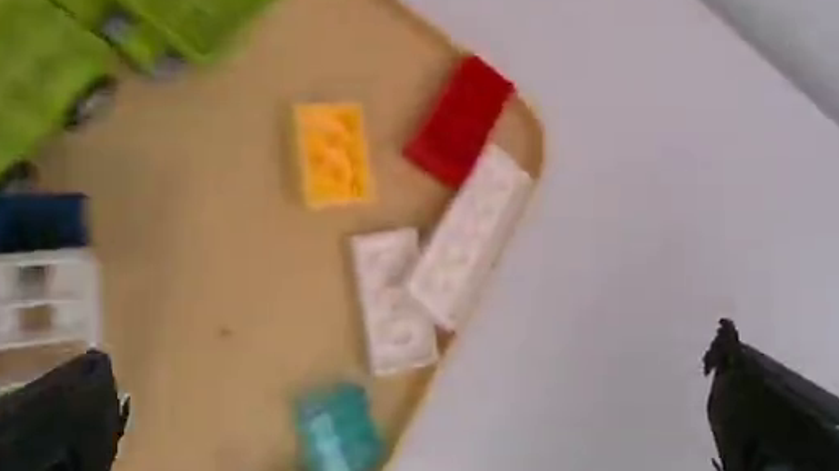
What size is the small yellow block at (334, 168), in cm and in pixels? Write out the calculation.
Actual size ≈ 4.9 cm
Edge pixels: (327, 103), (339, 205)
Size in the image = sqrt((339 - 327)^2 + (205 - 103)^2) = 103 px
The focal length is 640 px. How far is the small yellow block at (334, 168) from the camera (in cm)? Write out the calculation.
Distance = focal length * actual size / size in the image = 640 * 4.9 / 103 = 30.4 cm
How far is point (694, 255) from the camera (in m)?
0.398
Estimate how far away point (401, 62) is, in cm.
35.1
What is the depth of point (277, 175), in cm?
31.2
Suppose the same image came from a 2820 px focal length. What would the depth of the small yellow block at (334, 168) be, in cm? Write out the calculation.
Distance = focal length * actual size / size in the image = 2820 * 4.9 / 103 = 134.2 cm
